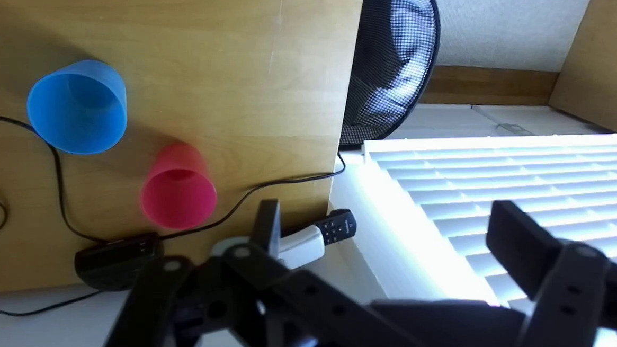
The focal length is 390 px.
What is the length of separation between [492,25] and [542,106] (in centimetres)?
49.8

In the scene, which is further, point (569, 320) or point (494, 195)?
point (494, 195)

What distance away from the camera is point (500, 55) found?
58.38 inches

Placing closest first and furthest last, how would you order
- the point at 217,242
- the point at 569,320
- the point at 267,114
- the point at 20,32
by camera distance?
1. the point at 569,320
2. the point at 20,32
3. the point at 267,114
4. the point at 217,242

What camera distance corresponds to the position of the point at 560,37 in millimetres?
1519

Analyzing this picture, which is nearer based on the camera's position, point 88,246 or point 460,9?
point 88,246

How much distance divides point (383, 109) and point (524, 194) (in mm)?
362

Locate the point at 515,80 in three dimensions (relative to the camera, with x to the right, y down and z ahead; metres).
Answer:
(0.832, -0.374, 1.567)

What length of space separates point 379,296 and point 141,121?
39.1cm

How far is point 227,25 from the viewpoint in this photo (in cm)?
41.8

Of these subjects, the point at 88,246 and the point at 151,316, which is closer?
the point at 151,316

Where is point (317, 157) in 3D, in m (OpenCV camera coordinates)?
(0.012, -0.022, 0.534)

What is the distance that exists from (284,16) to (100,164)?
0.892 feet

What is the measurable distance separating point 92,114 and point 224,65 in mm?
151

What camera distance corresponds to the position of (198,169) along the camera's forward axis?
414mm

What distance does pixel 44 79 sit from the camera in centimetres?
32.1

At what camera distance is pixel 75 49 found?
0.390 meters

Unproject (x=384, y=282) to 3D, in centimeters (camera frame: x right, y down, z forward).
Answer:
(11.1, 15.8, 56.5)

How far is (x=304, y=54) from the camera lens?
1.497 feet

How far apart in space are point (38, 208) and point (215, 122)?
23.3 centimetres

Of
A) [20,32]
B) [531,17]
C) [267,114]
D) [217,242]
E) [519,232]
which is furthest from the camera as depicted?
[531,17]

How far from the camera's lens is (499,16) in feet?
4.557

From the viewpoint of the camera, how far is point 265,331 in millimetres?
101
